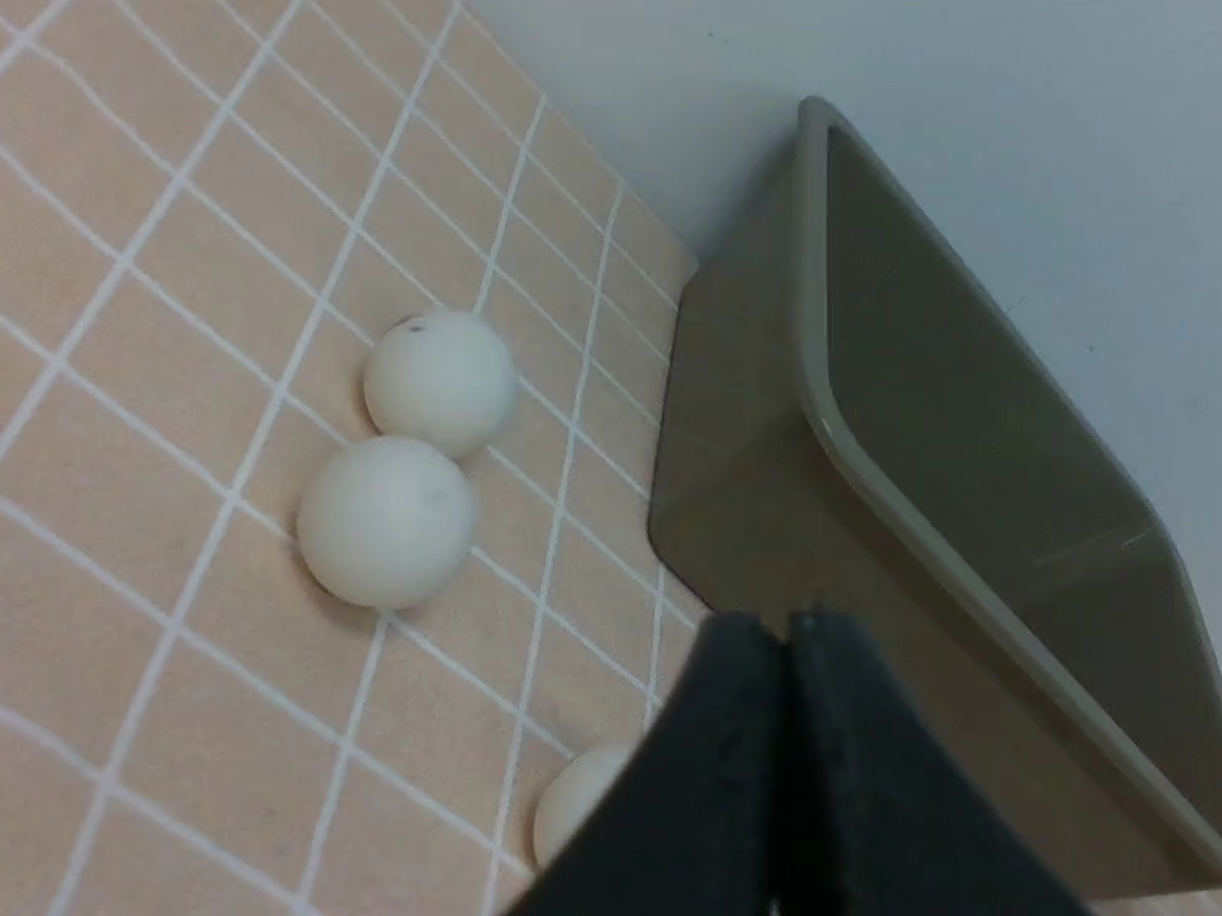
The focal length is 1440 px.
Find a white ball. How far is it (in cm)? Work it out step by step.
Pixel: (387, 504)
Opposite edges: (333, 591), (440, 453)
Span in the image = sqrt((440 - 333)^2 + (591 - 453)^2) = 175 px
Actual span: about 3.9 cm
Distance = focal length * actual span / span in the image = 1440 * 3.9 / 175 = 32.1 cm
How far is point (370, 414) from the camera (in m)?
0.376
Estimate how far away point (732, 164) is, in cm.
60.7
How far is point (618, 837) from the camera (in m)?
0.082
